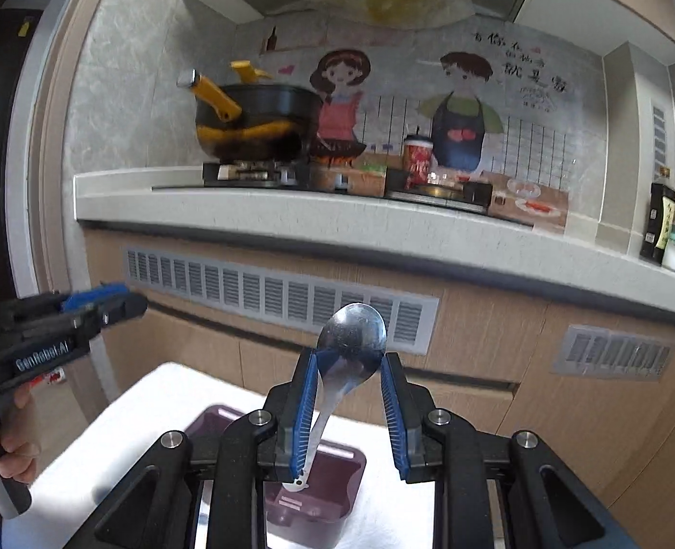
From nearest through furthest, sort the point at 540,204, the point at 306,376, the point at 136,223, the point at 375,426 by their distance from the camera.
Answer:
the point at 306,376
the point at 375,426
the point at 136,223
the point at 540,204

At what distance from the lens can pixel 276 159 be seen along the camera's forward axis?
614mm

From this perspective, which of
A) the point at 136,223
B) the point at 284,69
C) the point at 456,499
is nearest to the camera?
the point at 456,499

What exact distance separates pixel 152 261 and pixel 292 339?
304 mm

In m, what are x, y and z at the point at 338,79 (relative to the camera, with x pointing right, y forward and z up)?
(-0.001, 0.806, 0.624)

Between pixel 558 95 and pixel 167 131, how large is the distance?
4.018 ft

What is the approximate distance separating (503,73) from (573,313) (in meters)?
0.786

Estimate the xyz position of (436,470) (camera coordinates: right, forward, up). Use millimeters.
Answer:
(26, 62, -51)

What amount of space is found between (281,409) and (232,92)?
1.971 feet

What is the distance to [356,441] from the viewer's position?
390 millimetres

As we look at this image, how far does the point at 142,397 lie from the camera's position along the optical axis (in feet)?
1.306

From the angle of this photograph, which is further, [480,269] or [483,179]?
[483,179]

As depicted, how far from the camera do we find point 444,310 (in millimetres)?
350

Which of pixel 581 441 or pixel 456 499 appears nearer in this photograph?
pixel 456 499

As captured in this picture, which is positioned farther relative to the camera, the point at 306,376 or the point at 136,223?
the point at 136,223

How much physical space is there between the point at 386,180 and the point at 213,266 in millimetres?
334

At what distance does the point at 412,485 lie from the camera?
0.312 m

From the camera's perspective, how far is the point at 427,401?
87mm

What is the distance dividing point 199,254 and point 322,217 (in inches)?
8.83

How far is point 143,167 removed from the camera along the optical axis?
685mm

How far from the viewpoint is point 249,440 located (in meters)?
0.068

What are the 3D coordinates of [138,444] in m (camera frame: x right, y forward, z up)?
(-0.296, 0.310, -0.244)

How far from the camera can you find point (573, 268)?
0.870ft
